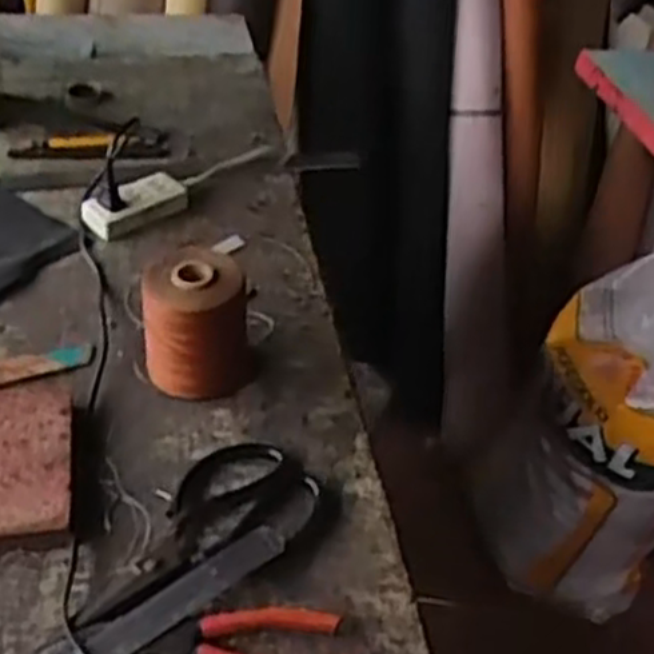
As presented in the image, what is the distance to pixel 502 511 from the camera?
1590 mm

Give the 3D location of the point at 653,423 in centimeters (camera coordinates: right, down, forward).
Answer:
(45.1, 13.3, 139.1)

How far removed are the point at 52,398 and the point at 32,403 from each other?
1.6 cm

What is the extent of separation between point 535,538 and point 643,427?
1.017 feet

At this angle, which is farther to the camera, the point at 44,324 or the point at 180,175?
the point at 180,175

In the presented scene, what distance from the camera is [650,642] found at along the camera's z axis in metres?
1.823

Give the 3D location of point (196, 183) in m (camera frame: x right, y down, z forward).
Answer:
(-0.139, -0.154, 1.070)

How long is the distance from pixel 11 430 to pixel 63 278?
0.708 ft

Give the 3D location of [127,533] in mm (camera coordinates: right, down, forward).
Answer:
(-142, 146, 727)

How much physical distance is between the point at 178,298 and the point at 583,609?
124.4 cm

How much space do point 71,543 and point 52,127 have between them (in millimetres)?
615

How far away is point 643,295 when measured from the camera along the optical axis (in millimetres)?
1571

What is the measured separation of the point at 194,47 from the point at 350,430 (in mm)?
765

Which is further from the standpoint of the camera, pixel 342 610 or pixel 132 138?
pixel 132 138

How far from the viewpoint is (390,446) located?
2075 millimetres

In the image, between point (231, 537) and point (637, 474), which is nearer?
point (231, 537)

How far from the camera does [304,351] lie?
0.900 m

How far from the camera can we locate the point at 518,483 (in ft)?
5.078

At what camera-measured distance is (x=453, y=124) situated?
1884 millimetres

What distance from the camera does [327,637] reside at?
0.663 meters

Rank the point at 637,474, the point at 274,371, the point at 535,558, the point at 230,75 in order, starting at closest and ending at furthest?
1. the point at 274,371
2. the point at 230,75
3. the point at 637,474
4. the point at 535,558

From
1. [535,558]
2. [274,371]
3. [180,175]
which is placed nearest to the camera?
[274,371]

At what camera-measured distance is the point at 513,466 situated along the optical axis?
1.531 meters
